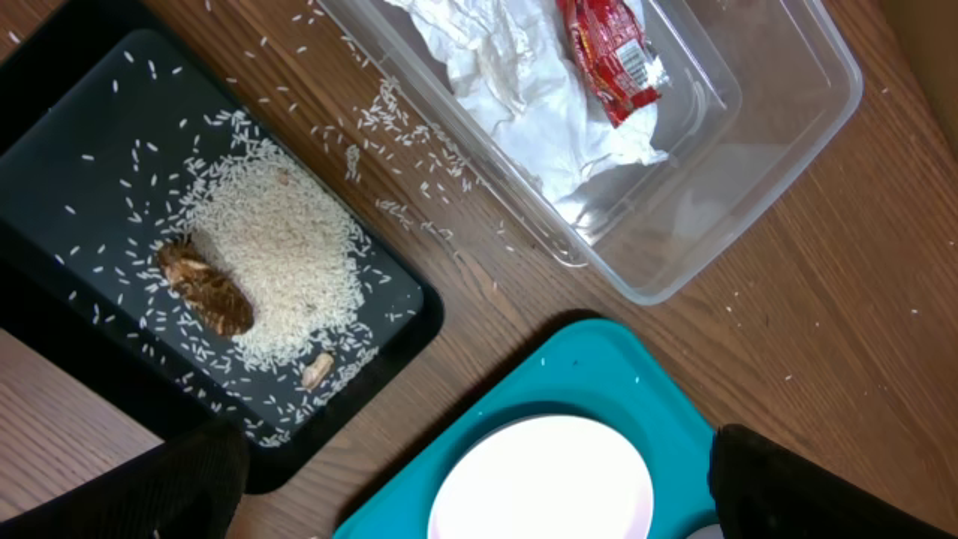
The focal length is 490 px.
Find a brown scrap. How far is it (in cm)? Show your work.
Pixel: (208, 285)
Edge pixels: (167, 243), (244, 332)
Apparent size = sqrt((244 - 167)^2 + (332 - 243)^2) = 118 px
Real size: about 7.4 cm
Distance = focal length * real size / apparent size = 490 * 7.4 / 118 = 30.7 cm
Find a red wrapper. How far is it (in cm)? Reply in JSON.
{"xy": [612, 56], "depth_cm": 32.1}
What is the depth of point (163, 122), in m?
0.294
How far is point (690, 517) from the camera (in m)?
0.439
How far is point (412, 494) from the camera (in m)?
0.379
